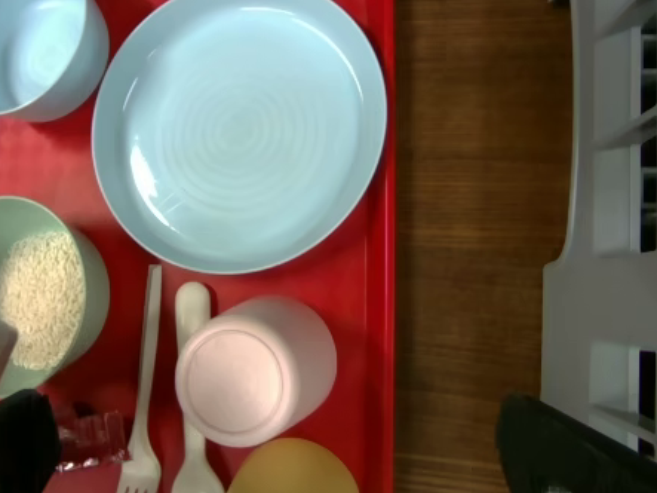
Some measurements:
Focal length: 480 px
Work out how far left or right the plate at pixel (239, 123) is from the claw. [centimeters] left 2.5
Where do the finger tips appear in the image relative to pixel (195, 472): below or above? Above.
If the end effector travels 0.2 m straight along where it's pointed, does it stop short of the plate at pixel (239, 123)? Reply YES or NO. YES.
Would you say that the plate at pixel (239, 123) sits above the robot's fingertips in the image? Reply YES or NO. YES.
